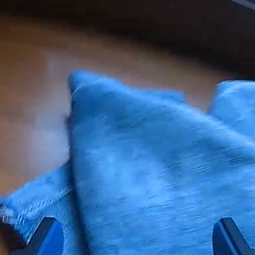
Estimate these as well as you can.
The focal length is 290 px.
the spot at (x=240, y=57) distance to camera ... 13.0 in
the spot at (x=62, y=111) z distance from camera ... 10.2 in
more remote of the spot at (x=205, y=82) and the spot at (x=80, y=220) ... The spot at (x=205, y=82)
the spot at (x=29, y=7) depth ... 13.7 in
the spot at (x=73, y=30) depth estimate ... 13.3 in
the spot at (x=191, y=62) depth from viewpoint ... 13.0 in
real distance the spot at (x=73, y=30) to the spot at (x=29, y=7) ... 3.0 in
